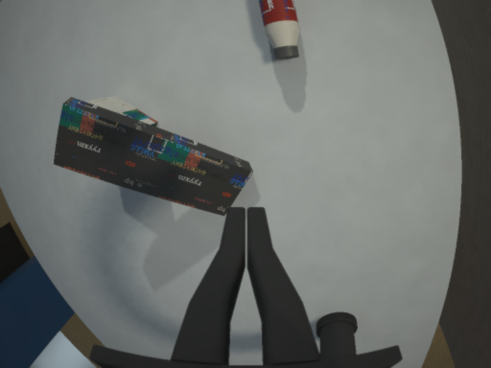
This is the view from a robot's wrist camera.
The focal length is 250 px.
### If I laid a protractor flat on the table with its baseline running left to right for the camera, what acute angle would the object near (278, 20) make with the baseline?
80 degrees.

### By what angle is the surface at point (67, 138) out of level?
29 degrees.

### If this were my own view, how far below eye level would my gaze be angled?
65 degrees.

